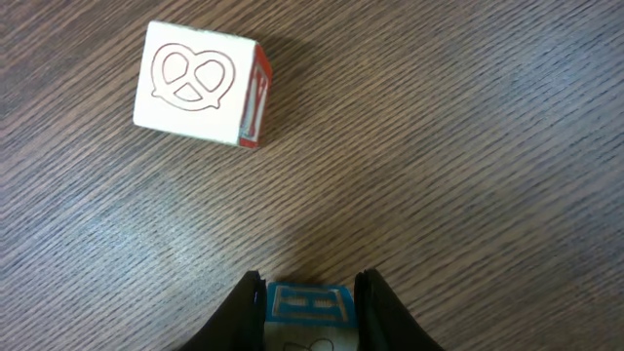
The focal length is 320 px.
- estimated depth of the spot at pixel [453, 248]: 4.7 in
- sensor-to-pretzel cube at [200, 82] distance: 3.4 in
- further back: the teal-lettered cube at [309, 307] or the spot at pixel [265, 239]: The spot at pixel [265, 239]
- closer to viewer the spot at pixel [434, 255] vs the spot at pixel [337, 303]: The spot at pixel [337, 303]
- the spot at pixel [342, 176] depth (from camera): 4.7 in
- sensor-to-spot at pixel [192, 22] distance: 4.6 in
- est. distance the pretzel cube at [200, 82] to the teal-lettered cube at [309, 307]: 2.8 in
